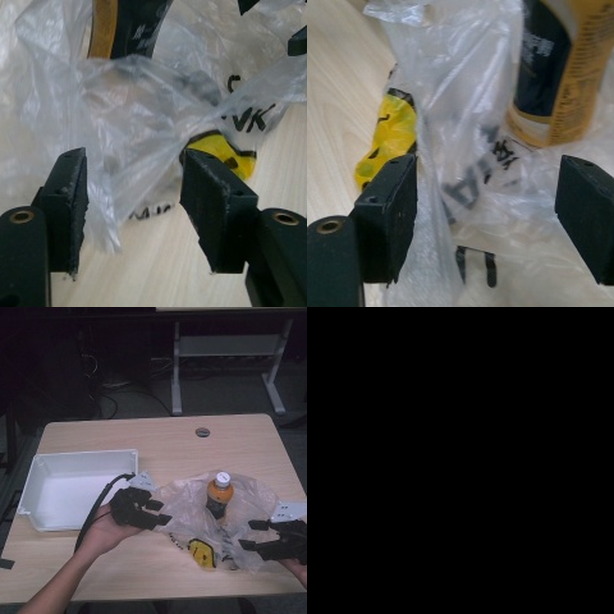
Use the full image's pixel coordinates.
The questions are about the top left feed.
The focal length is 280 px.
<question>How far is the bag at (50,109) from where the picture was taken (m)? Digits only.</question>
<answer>0.149</answer>
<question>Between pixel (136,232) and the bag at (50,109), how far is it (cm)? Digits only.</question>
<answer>10.9</answer>
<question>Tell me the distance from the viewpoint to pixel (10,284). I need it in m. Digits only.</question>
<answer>0.046</answer>
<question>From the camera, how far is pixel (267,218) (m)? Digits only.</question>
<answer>0.072</answer>
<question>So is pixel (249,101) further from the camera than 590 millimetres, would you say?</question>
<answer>nope</answer>
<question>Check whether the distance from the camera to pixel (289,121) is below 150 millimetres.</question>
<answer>nope</answer>
